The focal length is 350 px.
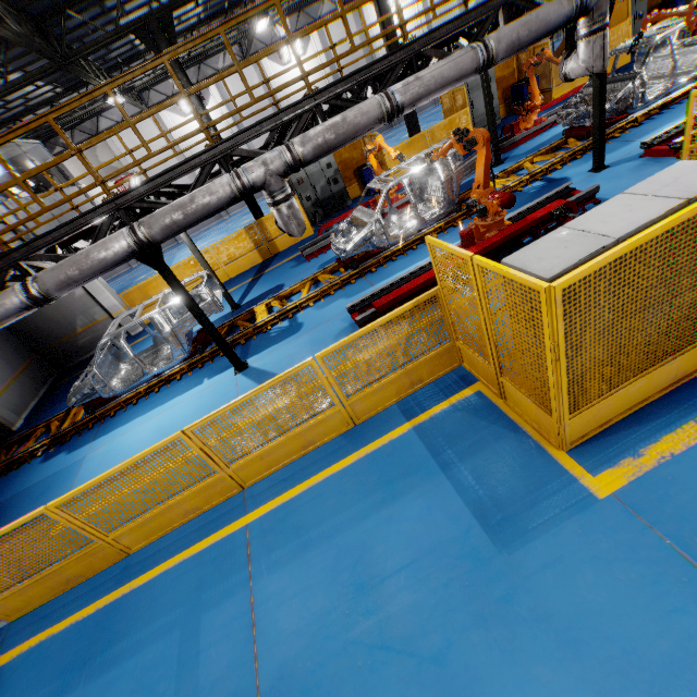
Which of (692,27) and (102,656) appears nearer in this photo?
(102,656)

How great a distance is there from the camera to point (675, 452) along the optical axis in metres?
3.54

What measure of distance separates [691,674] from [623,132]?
12.6m

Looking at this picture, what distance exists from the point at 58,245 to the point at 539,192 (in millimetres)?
11396

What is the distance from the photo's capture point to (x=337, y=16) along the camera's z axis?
5883 mm

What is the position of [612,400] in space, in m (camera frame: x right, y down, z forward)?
(2.88, 0.56, 3.80)

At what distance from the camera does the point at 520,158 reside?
38.5ft

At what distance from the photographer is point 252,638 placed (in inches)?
149

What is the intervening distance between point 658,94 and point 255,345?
12883 millimetres

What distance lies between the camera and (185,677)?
12.3ft

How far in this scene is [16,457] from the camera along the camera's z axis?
29.9ft

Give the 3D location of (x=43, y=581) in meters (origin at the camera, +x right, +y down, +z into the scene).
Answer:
(-4.50, 3.42, 5.13)

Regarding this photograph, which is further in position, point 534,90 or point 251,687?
point 534,90

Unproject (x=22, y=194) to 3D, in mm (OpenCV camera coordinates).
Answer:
(-13103, -6191, 14000)

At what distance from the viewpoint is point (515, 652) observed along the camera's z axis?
2.91m

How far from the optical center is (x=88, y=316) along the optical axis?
44.3ft

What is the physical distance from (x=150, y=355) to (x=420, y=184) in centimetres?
958

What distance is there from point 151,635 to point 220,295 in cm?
752

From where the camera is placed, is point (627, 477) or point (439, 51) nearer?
point (627, 477)

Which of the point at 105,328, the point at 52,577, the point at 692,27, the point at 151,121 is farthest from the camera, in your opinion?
the point at 151,121

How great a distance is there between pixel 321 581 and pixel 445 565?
1418 millimetres

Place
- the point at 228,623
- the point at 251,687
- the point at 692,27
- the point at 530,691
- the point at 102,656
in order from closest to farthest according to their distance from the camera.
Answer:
the point at 530,691 < the point at 251,687 < the point at 228,623 < the point at 102,656 < the point at 692,27

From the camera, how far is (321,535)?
14.4ft
